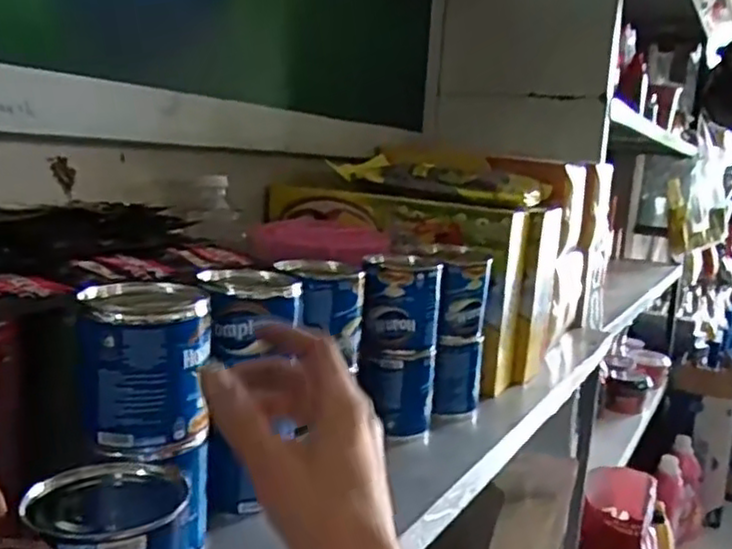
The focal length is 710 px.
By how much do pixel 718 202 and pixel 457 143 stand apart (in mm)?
1685

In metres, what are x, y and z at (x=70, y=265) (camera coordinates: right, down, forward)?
(-0.202, -0.006, 0.495)

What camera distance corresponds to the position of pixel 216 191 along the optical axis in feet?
2.439

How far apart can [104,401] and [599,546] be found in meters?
1.111

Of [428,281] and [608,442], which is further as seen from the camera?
[608,442]

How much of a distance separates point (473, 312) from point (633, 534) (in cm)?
79.9

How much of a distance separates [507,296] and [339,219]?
0.701 feet

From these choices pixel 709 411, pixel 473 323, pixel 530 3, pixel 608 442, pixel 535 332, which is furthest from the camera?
pixel 709 411

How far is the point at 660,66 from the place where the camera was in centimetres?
252.1

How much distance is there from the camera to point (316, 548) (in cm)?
30.5

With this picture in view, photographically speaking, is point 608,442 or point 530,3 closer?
point 530,3

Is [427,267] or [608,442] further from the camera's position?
[608,442]

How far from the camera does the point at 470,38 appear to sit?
3.807 feet

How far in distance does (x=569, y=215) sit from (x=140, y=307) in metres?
0.680

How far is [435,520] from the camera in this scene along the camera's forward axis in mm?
517

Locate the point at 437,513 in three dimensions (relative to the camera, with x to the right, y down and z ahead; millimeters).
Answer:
(53, 177, 521)

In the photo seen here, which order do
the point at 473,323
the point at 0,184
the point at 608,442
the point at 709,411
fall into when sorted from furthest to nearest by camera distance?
1. the point at 709,411
2. the point at 608,442
3. the point at 473,323
4. the point at 0,184

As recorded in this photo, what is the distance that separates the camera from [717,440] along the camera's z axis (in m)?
2.592

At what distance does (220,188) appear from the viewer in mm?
745

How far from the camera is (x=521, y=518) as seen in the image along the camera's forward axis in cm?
101.3

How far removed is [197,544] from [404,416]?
23.8 cm

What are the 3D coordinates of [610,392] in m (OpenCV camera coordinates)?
(0.753, 0.364, 2.134)

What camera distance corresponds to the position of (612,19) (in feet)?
3.411
